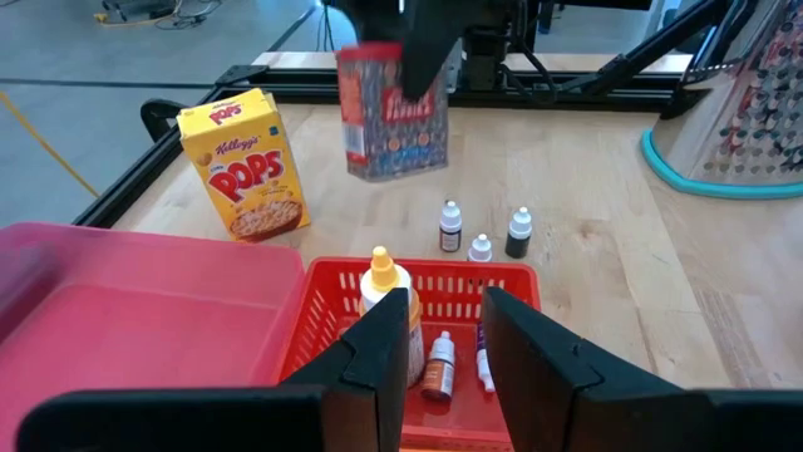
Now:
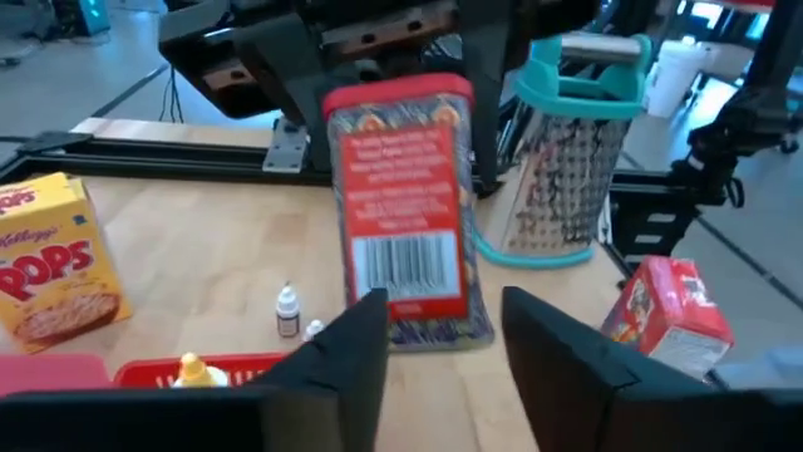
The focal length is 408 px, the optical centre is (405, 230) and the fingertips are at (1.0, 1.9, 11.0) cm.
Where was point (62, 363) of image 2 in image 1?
[268, 253]
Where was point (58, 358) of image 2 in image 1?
[266, 248]
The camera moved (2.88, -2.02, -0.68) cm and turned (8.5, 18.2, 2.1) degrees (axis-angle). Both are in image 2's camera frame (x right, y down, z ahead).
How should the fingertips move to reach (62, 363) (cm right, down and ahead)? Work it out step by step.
Match in image 1: (268, 253)
Lens distortion: small, but the parallax is too slight for a reliable depth
Depth by eye ~ 24.0 cm
Right of the camera ~ -20.5 cm
Down from the camera ~ 7.9 cm
Offset = (right, down, depth) - fingertips = (-20.5, 7.9, 24.0) - (1.0, 1.9, 11.0) = (-21.5, 6.0, 13.0) cm
Is that point where the fingertips would close? no
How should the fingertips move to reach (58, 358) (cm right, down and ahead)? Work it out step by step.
Match in image 1: (266, 248)
Lens distortion: small, but the parallax is too slight for a reliable depth
Depth by eye ~ 23.7 cm
Right of the camera ~ -20.4 cm
Down from the camera ~ 7.5 cm
Offset = (right, down, depth) - fingertips = (-20.4, 7.5, 23.7) - (1.0, 1.9, 11.0) = (-21.4, 5.6, 12.7) cm
Is that point where the fingertips would close? no
